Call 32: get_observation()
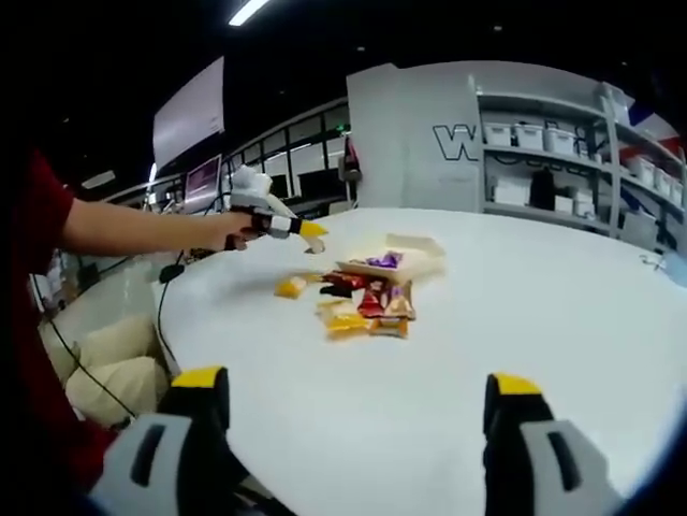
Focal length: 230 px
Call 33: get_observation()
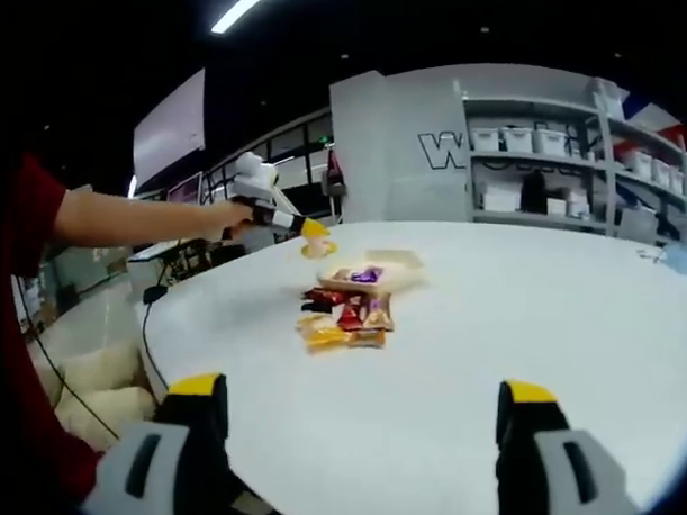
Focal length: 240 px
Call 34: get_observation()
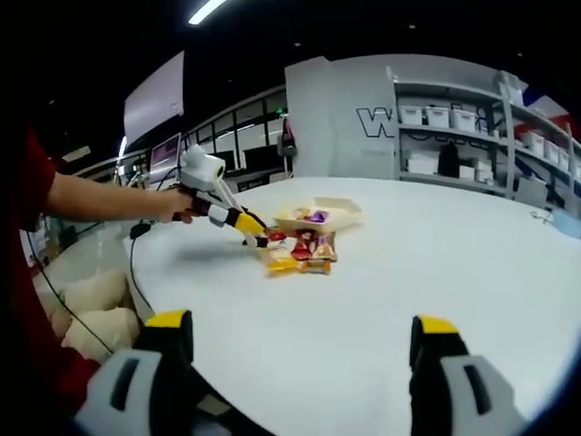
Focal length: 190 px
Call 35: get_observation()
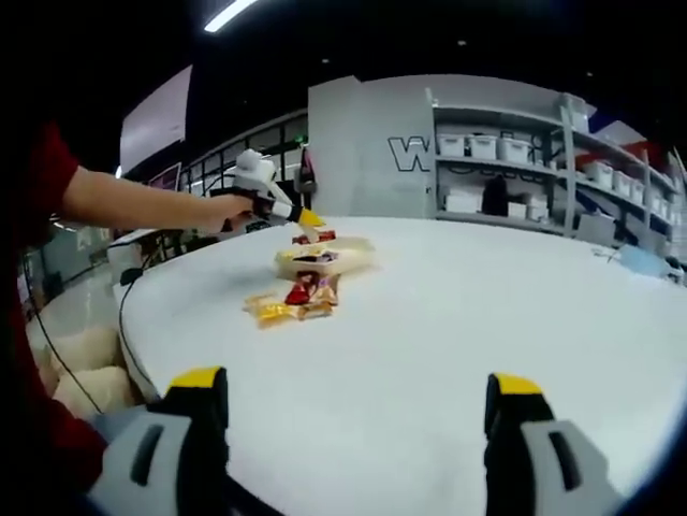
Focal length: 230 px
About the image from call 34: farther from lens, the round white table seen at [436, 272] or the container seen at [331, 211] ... the container
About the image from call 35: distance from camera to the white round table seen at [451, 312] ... 26.5cm
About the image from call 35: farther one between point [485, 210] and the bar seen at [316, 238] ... point [485, 210]
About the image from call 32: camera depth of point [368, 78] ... 199.2cm
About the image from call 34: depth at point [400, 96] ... 173.1cm
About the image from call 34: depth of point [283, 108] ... 294.2cm
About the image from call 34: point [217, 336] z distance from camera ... 16.7cm
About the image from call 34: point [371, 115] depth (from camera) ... 211.5cm
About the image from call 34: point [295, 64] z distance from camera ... 208.5cm
